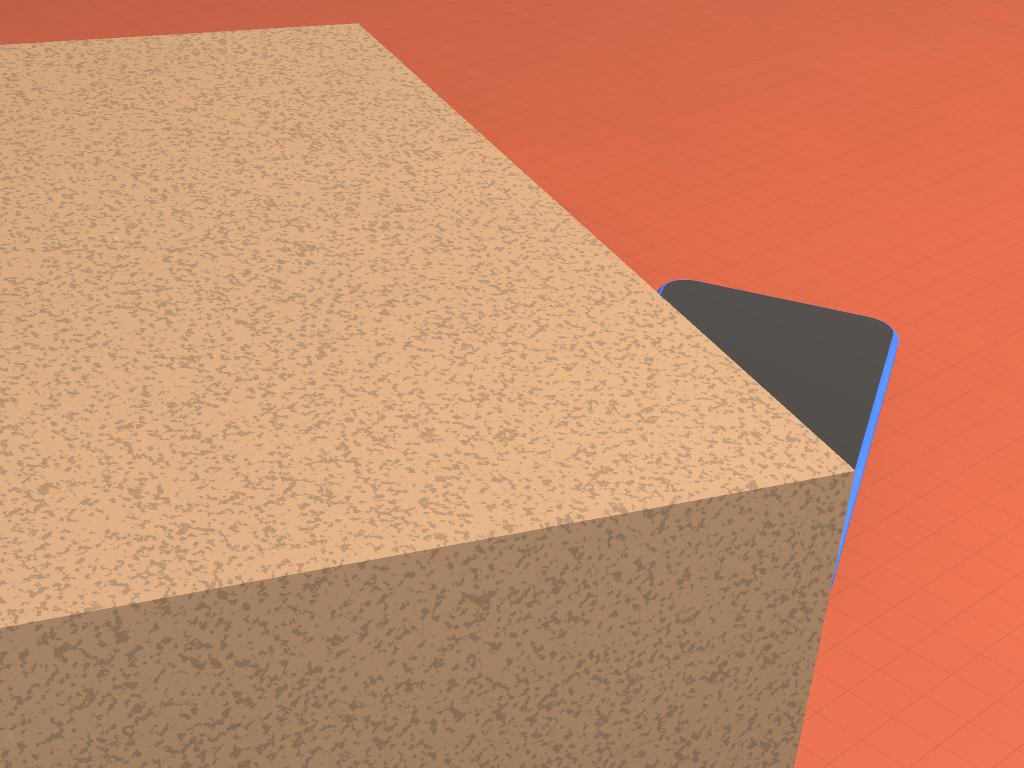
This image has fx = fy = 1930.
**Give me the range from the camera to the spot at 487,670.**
Approximately 0.316 meters.

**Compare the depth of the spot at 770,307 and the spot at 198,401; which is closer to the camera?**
The spot at 198,401.

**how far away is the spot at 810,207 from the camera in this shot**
Approximately 0.687 meters.

